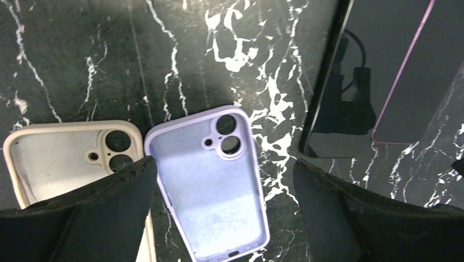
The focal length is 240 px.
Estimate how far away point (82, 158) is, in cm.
15.6
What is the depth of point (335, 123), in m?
0.20
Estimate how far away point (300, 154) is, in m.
0.21
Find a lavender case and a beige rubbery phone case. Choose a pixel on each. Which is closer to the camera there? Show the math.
Lavender case: pixel (208, 181), depth ≈ 19.3 cm
Beige rubbery phone case: pixel (47, 148), depth ≈ 14.8 cm
Compare the depths: 14.8 < 19.3
Closer to the camera: beige rubbery phone case
